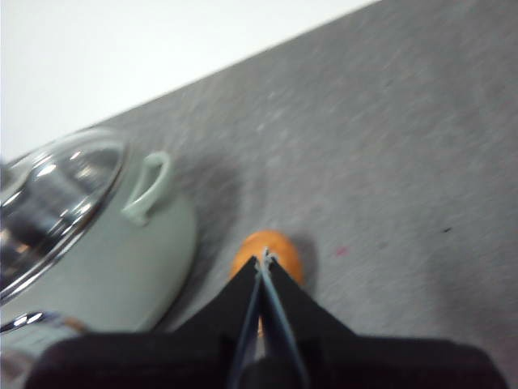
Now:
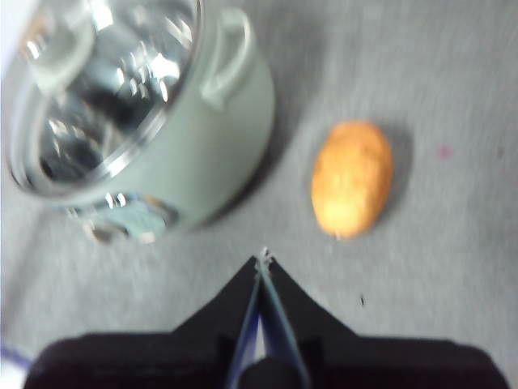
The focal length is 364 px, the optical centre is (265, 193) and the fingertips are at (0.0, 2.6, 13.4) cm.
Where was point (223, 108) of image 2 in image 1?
[143, 220]
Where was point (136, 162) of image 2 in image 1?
[44, 276]
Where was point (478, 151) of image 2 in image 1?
[365, 247]
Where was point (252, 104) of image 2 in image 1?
[173, 225]
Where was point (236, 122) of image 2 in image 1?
[158, 239]
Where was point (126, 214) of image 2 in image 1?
[29, 337]
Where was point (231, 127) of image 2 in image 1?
[153, 243]
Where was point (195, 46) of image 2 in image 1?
[119, 174]
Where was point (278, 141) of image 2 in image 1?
[200, 266]
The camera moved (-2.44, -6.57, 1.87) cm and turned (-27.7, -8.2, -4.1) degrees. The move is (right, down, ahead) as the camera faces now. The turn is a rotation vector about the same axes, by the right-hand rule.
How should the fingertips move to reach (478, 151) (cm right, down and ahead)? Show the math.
Same point in image 1: (365, 247)
Lens distortion: small
Without the rotation = (365, 247) rotated by (27.7, 8.2, 4.1) degrees = (433, 74)
Shift in y = 74 - 151 = -77 px
Pixels from centre = 74 - 193 = -119 px
Depth = (focal length · move down - pixels from centre · move ahead) / shift = (364 · (-6.57) - (-119) · 1.87) / (-77) = (-2391.48 - (-222.53)) / (-77) = -2168.95 / (-77) = 28.2 cm
Right of the camera = (x - centre x) · depth / focal length = (478 - 265) · 28.2 / 364 = 16.5 cm
Down from the camera = (y - centre y) · depth / focal length = (151 - 193) · 28.2 / 364 = -3.3 cm
From the fingertips = (right, down, depth) - fingertips = (16.5, -3.3, 28.2) - (0.0, 2.6, 13.4) = (16.5, -5.9, 14.8) cm
Between the fingers? no
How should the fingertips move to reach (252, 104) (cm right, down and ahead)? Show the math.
Same point in image 1: (173, 225)
Lens distortion: small
Without the rotation = (173, 225) rotated by (27.7, 8.2, 4.1) degrees = (227, 37)
Shift in y = 37 - 104 = -67 px
Pixels from centre = 37 - 193 = -156 px
Depth = (focal length · move down - pixels from centre · move ahead) / shift = (364 · (-6.57) - (-156) · 1.87) / (-67) = (-2391.48 - (-291.72)) / (-67) = -2099.76 / (-67) = 31.3 cm
Right of the camera = (x - centre x) · depth / focal length = (252 - 265) · 31.3 / 364 = -1.1 cm
Down from the camera = (y - centre y) · depth / focal length = (104 - 193) · 31.3 / 364 = -7.7 cm
From the fingertips = (right, down, depth) - fingertips = (-1.1, -7.7, 31.3) - (0.0, 2.6, 13.4) = (-1.1, -10.3, 17.9) cm
Between the fingers? no
